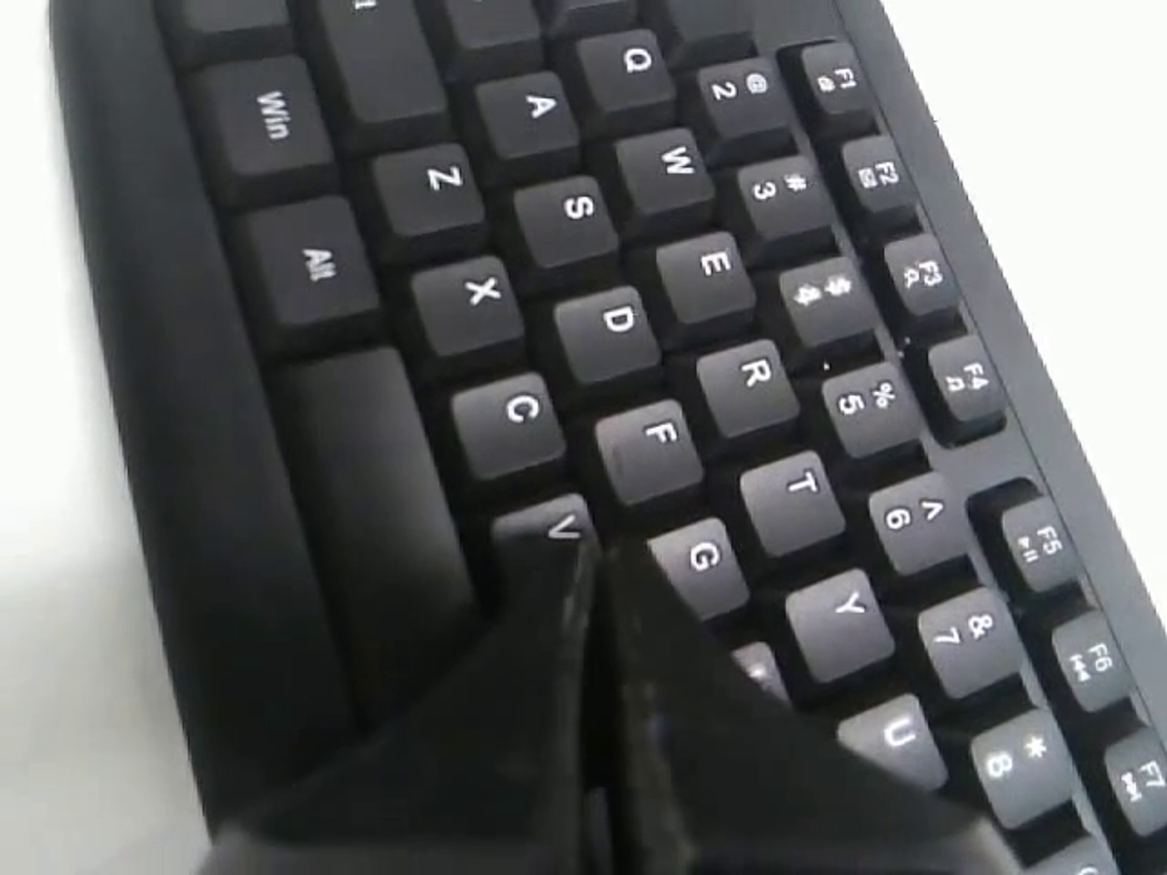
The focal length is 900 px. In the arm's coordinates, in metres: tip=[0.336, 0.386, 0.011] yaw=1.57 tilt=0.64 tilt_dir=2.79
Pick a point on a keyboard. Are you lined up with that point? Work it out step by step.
Keyboard: pixel (464, 277)
Going straight down, the gripper lands at: (584, 650)
Error right in the picture: about -0.019 m
Error up in the picture: about 0.053 m
Picture right, in the arm's axes = (cos(yaw), sin(yaw)) = (cos(1.57), sin(1.57)) = (0.001, 1.000)
Picture up, in the arm's axes = (-sin(yaw), cos(yaw)) = (-1.000, 0.001)
Move = error right * picture right + error up * picture up = -0.019 * (0.001, 1.000) + 0.053 * (-1.000, 0.001) = (-0.053, -0.019) m
Target = tip + move = (0.336, 0.386) + (-0.053, -0.019) = (0.283, 0.367) m
Length of the move = sqrt((-0.053)^2 + (-0.019)^2) = 0.056 m
Lined up (within 0.02 m)? 0.056 >= 0.02, so no
